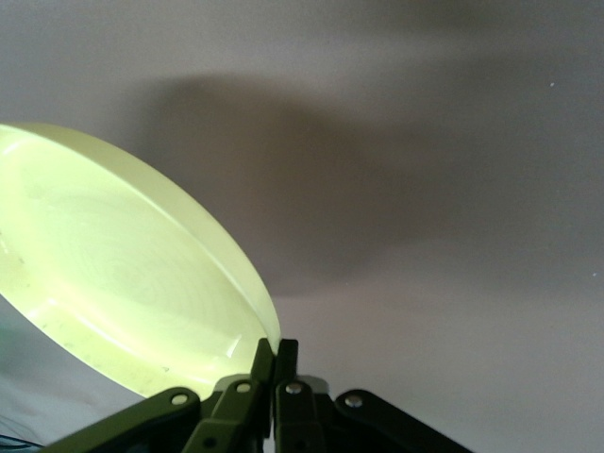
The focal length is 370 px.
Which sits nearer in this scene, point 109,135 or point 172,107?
point 172,107

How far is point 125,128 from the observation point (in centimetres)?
25.9

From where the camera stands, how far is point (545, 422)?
339mm

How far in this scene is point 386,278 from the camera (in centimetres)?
28.2

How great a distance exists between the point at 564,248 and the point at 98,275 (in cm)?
27.7

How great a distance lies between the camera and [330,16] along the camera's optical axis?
0.186 meters

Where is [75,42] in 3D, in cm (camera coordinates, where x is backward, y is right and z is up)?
(-23.0, -14.5, 11.8)

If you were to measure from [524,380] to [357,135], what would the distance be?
262mm

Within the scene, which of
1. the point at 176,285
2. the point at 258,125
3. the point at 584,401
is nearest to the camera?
the point at 176,285

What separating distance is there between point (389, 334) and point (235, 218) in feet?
0.547

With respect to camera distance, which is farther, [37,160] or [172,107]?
[172,107]

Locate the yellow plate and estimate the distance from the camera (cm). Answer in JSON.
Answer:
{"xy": [113, 275], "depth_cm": 18.5}

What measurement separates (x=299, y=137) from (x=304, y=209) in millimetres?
54

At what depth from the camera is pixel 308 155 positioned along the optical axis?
0.775 ft

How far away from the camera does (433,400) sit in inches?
14.27

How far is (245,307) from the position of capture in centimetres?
16.4

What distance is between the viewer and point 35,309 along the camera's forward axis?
0.643 ft

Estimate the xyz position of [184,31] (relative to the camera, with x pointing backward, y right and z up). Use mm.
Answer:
(-209, -69, 113)
